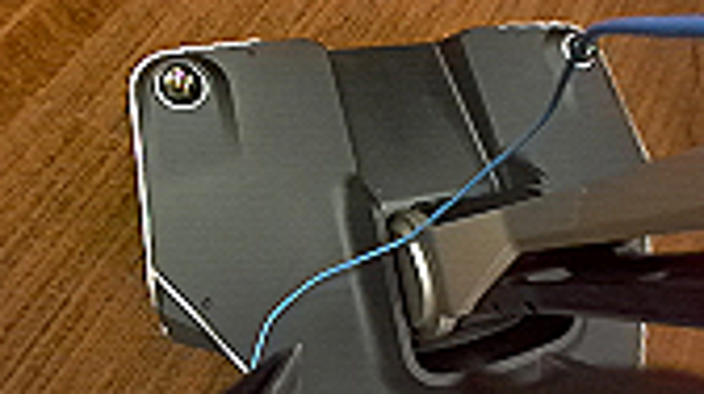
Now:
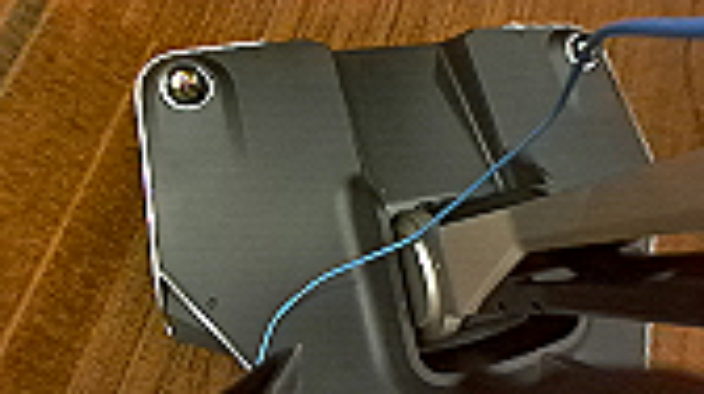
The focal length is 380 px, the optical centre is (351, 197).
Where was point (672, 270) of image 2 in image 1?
on the gripper
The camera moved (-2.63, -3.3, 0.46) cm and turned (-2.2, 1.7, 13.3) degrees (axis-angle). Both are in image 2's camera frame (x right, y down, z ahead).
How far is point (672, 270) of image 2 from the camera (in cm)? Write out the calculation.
Match in image 1: it moves with the camera, so can't triangulate
Estimated depth: about 22.8 cm
